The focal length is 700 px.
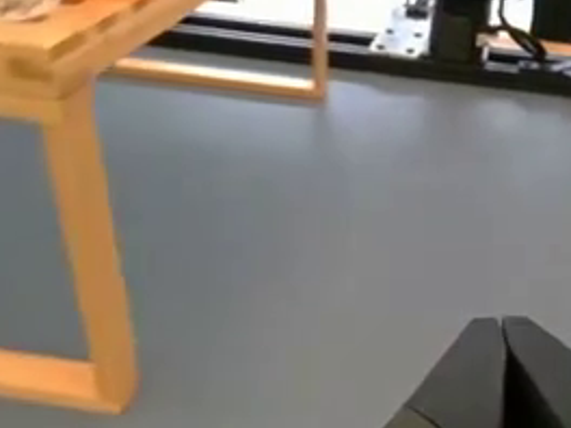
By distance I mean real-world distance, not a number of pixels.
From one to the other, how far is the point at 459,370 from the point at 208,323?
1.005 feet

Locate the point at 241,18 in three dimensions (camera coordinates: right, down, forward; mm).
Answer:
(-44, -211, 782)

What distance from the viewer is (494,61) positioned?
2.250ft

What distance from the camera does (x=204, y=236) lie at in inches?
17.66

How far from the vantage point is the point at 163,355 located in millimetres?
361

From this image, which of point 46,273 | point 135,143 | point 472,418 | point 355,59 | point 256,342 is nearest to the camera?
point 472,418

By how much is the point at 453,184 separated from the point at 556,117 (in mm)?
171

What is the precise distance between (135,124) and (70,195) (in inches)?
12.84

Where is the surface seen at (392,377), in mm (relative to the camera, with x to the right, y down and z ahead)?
(53, 80, 339)

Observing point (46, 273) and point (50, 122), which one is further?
point (46, 273)

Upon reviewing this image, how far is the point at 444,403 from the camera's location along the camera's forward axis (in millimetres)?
73

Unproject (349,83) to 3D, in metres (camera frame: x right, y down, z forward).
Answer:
(0.062, -0.124, 0.667)

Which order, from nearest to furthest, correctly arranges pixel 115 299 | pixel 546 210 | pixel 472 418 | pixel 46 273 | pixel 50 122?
pixel 472 418 → pixel 50 122 → pixel 115 299 → pixel 46 273 → pixel 546 210

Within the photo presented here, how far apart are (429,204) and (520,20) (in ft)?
2.169

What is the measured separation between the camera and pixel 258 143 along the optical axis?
21.94 inches

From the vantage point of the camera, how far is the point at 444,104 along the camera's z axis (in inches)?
24.75

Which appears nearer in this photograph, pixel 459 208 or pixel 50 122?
pixel 50 122

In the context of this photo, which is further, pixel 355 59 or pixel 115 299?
pixel 355 59

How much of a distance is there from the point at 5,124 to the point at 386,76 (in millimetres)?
329

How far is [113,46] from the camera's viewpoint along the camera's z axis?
0.907 feet

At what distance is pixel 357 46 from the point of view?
71.0 centimetres

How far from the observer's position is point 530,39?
672 millimetres

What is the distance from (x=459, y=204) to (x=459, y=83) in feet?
0.767
